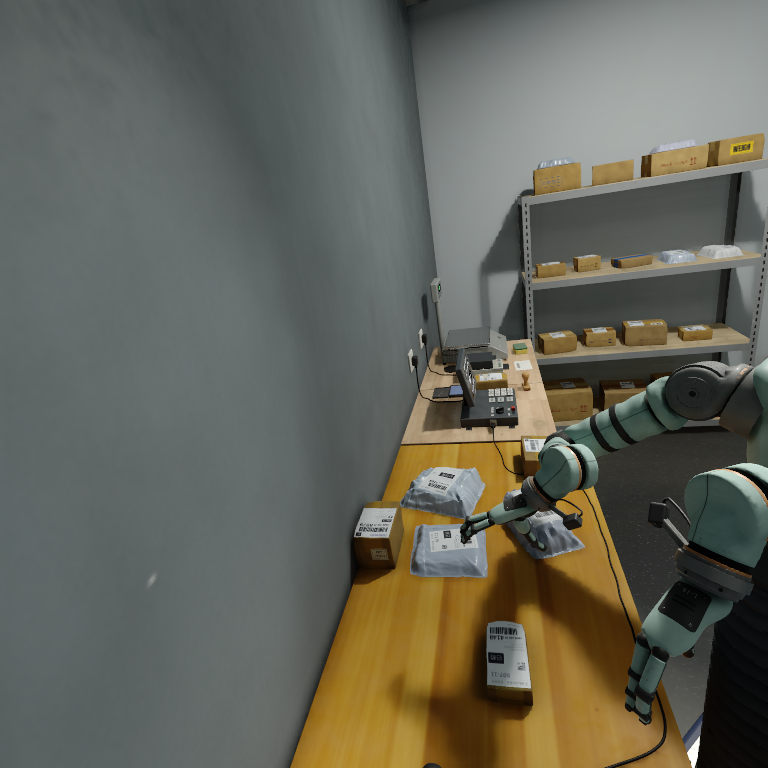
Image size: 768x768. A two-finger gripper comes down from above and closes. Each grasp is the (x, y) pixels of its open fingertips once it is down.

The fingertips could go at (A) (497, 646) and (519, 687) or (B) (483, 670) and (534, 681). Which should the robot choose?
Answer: B

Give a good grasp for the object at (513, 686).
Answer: [[482, 662], [533, 666]]

